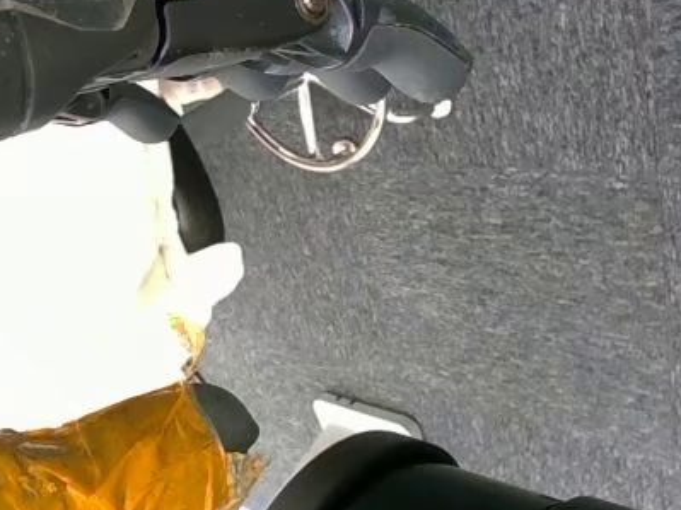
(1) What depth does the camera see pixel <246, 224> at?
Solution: 60.1 inches
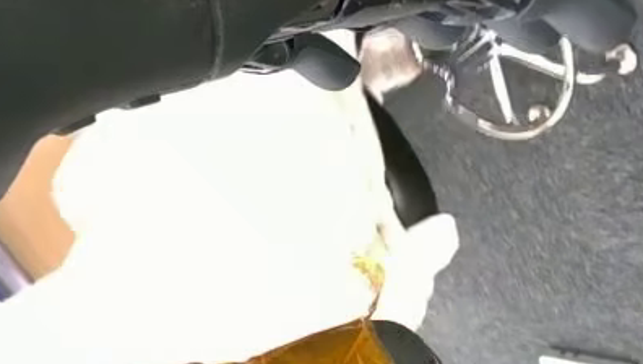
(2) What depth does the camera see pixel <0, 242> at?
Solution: 44.2 inches
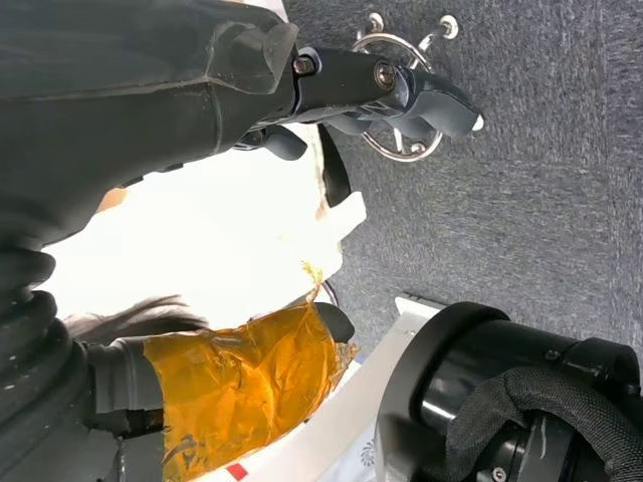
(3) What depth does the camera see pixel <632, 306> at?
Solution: 37.7 inches
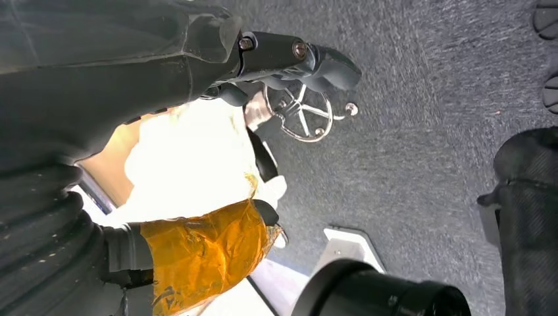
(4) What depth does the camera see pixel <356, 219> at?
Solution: 56.0 inches
